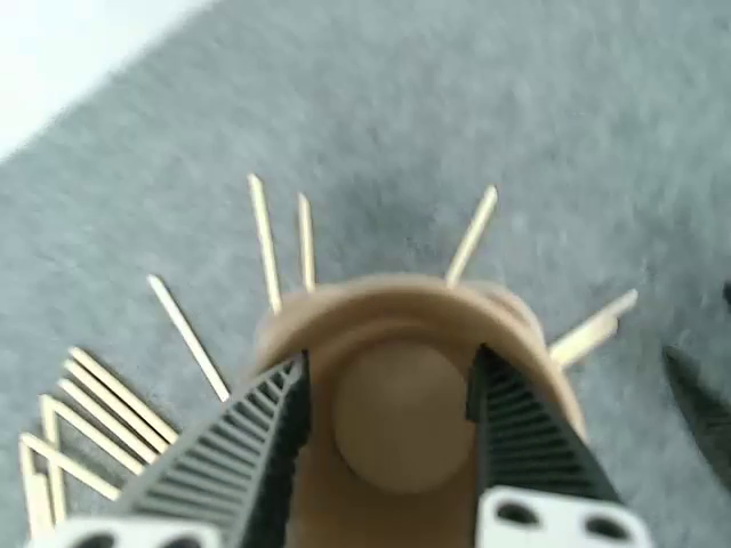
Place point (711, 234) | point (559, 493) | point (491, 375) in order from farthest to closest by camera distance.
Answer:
point (711, 234), point (491, 375), point (559, 493)

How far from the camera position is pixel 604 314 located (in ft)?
0.887

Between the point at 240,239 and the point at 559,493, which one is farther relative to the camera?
the point at 240,239

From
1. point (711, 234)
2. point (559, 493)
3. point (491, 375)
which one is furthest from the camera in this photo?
point (711, 234)

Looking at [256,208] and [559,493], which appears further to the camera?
[256,208]

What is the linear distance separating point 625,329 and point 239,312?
0.203 meters

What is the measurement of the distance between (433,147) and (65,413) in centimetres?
24.7

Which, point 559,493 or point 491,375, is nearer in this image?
point 559,493

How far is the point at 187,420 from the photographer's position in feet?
0.905

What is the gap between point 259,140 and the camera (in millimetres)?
301

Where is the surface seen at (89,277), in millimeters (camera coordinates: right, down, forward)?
(-146, 5, 291)

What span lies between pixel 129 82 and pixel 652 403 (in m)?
0.336

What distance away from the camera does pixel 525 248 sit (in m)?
0.279

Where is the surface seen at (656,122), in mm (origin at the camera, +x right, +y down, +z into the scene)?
(167, -80, 287)

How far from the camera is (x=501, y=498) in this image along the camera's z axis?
0.076m

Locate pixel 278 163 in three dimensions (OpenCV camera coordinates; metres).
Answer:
(-0.043, -0.060, 0.298)

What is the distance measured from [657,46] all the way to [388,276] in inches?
7.92

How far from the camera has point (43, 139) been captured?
30.4cm

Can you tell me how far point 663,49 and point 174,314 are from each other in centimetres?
31.1

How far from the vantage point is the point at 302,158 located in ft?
0.976

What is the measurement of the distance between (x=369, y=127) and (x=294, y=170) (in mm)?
50

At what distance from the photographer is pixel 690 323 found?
10.55 inches

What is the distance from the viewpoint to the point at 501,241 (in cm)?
28.1
